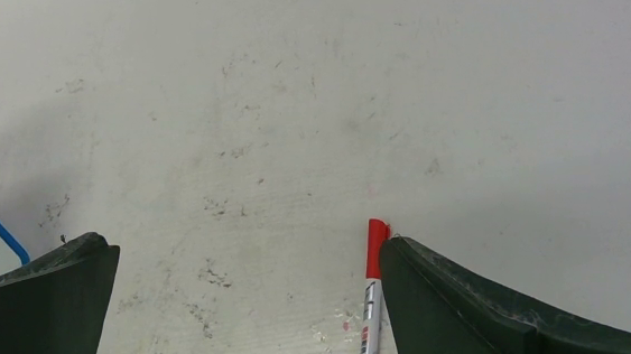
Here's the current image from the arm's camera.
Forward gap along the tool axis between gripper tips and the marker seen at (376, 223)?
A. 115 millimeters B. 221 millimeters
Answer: A
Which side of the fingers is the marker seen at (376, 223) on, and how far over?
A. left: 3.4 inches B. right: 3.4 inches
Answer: B
